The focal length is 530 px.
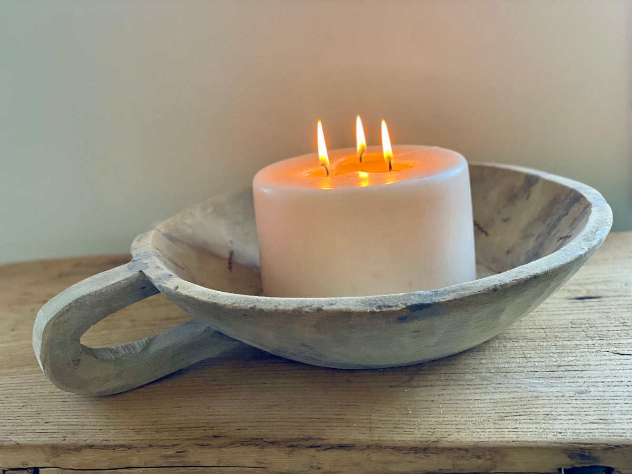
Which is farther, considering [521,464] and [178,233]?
[178,233]

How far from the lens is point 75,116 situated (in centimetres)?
62

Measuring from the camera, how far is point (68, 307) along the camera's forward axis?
0.35m

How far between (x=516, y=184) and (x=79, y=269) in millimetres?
501

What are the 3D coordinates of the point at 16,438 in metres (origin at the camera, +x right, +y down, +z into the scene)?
(-0.21, 0.14, 0.37)

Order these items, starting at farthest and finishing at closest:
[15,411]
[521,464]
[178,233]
[178,233] > [15,411] > [521,464]

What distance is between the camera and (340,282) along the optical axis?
40cm

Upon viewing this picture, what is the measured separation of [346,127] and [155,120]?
222 millimetres

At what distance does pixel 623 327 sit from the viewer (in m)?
0.42

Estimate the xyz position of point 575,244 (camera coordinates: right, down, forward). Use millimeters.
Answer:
(165, 5, 336)

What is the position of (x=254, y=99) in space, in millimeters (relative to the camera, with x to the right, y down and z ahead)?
(-70, -157, 603)

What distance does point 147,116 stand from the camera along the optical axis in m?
0.62

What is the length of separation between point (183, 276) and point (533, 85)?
43 centimetres

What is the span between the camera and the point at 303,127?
0.61m

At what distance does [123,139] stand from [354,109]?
0.90 feet

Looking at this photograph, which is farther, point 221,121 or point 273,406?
point 221,121

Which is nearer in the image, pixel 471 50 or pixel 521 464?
pixel 521 464

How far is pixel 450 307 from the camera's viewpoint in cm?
29

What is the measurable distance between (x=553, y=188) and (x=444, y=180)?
140 millimetres

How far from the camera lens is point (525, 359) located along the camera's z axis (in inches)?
15.4

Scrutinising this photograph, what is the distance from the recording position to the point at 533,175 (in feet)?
1.67

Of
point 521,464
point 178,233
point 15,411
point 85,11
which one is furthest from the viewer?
point 85,11

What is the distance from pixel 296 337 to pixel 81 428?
0.59 feet
